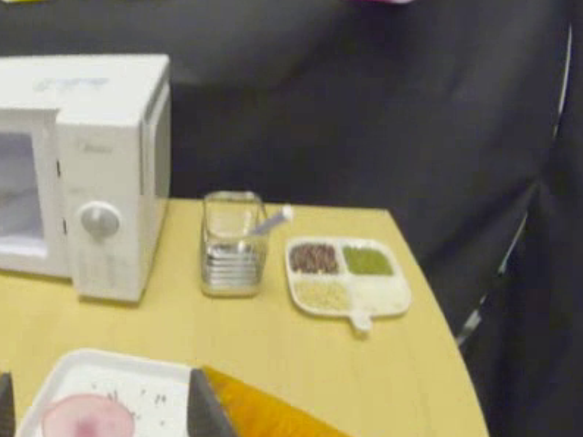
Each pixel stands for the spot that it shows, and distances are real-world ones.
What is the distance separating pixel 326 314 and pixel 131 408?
26.7cm

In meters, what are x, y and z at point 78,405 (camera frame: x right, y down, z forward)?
(-0.177, 0.200, 0.368)

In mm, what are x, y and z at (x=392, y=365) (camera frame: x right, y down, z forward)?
(131, 185, 516)

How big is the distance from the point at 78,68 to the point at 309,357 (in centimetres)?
54.7

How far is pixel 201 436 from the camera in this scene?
0.417 ft

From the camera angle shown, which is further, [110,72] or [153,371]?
[110,72]

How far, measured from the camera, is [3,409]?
0.108 meters

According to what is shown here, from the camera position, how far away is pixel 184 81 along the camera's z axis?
808 millimetres

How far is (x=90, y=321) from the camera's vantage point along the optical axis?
0.479m

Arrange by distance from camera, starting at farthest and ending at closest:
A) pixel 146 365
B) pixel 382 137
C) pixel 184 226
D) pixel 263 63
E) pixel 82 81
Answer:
pixel 382 137, pixel 263 63, pixel 184 226, pixel 82 81, pixel 146 365

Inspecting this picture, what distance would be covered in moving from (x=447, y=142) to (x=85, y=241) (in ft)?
2.574

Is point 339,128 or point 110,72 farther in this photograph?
point 339,128

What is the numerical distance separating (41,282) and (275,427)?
50.0cm

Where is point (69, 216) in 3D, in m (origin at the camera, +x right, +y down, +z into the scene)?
(-0.226, -0.002, 0.444)

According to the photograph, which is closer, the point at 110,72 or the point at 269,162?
the point at 110,72

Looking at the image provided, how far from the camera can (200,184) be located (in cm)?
91.6

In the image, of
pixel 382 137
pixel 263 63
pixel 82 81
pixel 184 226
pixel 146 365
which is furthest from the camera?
pixel 382 137

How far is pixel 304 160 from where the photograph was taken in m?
0.932

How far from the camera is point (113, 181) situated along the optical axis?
1.409 ft

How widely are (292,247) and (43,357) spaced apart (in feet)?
1.250

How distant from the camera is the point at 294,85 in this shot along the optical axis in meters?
0.852

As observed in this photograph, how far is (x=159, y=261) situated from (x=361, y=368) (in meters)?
0.311

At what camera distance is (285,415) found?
0.409ft
